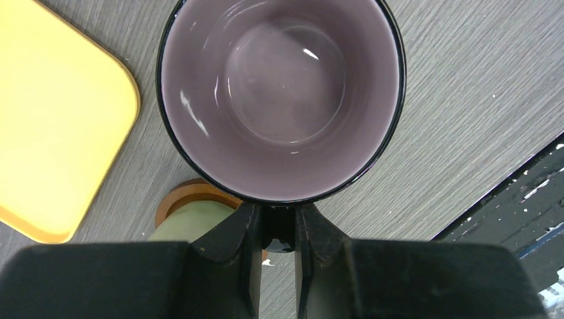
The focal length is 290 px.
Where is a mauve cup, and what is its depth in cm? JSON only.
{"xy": [281, 70], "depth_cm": 13.0}
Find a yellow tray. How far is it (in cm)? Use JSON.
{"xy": [69, 93], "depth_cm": 23.4}
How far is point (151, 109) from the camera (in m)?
0.234
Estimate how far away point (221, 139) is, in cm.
12.3
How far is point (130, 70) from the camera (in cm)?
22.3
